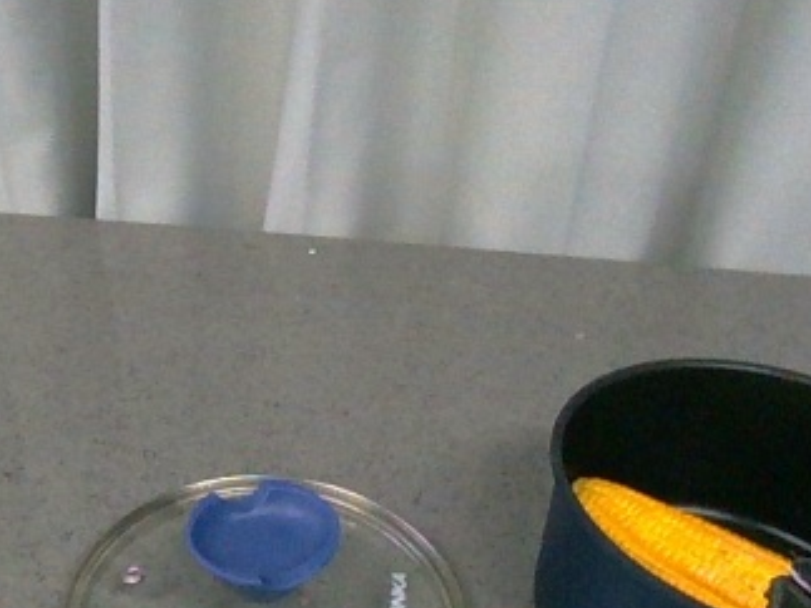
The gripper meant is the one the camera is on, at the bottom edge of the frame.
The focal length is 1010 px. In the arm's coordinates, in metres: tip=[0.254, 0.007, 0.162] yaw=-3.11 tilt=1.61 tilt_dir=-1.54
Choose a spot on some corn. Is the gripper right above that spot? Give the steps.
Corn: at (684, 548)
Spot straight below the gripper: below the picture
Gap right in the picture ≈ 0.147 m
Gap up in the picture ≈ 0.210 m
Picture right, in the arm's axes = (cos(yaw), sin(yaw)) = (cos(-3.11), sin(-3.11)) = (-1.000, -0.032)
Picture up, in the arm's axes = (-sin(yaw), cos(yaw)) = (0.032, -1.000)
Move = gap right * picture right + gap up * picture up = 0.147 * (-1.000, -0.032) + 0.210 * (0.032, -1.000) = (-0.140, -0.215) m
Goal = tip + move = (0.254, 0.007) + (-0.140, -0.215) = (0.114, -0.208) m
Distance to move = sqrt((-0.140)^2 + (-0.215)^2) = 0.257 m
Lined up (within 0.02 m)? 0.257 >= 0.02, so no
